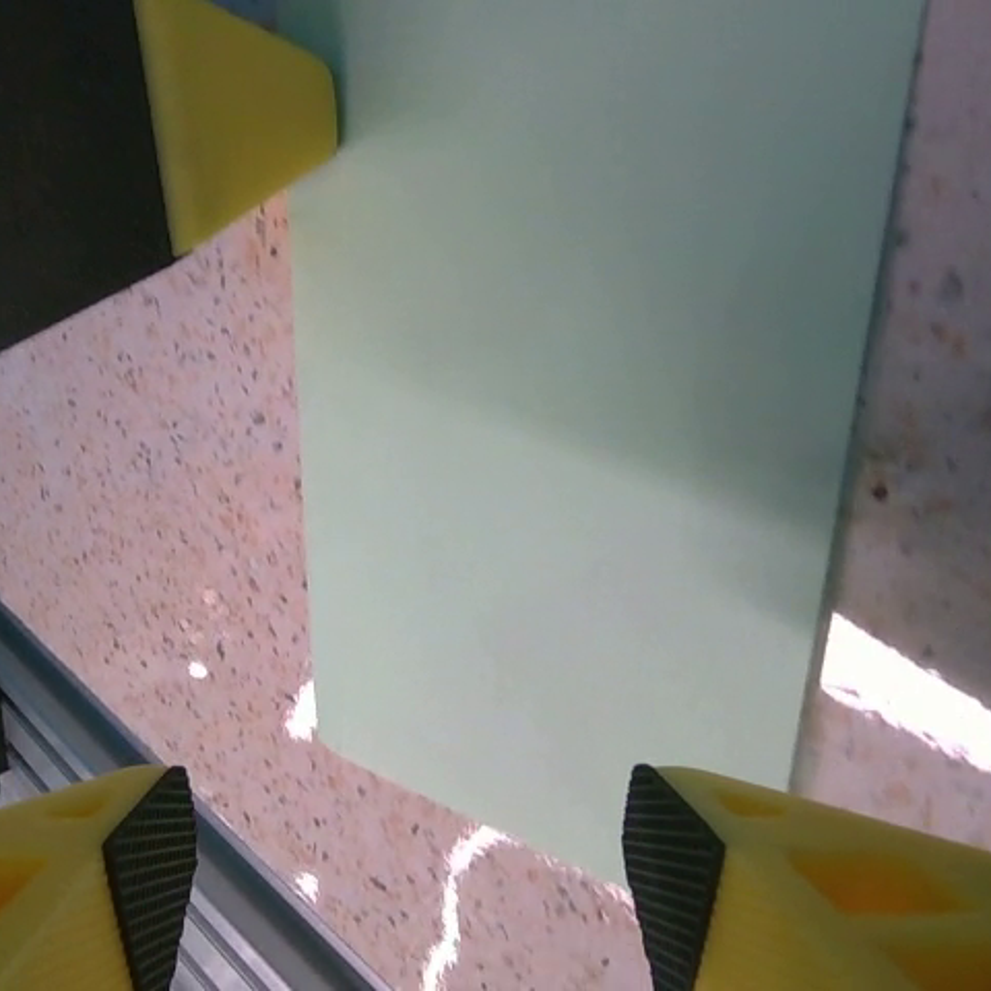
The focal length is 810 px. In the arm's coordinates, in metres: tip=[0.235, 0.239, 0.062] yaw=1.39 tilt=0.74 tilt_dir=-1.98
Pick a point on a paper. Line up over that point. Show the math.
Paper: pixel (581, 413)
Spot straight below the gripper: (634, 634)
Gap right in the picture ~ -0.012 m
Gap up in the picture ~ 0.035 m
Picture right, in the arm's axes = (cos(yaw), sin(yaw)) = (cos(1.39), sin(1.39)) = (0.180, 0.984)
Picture up, in the arm's axes = (-sin(yaw), cos(yaw)) = (-0.984, 0.180)
Move = gap right * picture right + gap up * picture up = -0.012 * (0.180, 0.984) + 0.035 * (-0.984, 0.180) = (-0.037, -0.006) m
Goal = tip + move = (0.235, 0.239) + (-0.037, -0.006) = (0.198, 0.233) m
Distance to move = sqrt((-0.037)**2 + (-0.006)**2) = 0.037 m
Already lined up (within 0.02 m)? 0.037 >= 0.02, so no
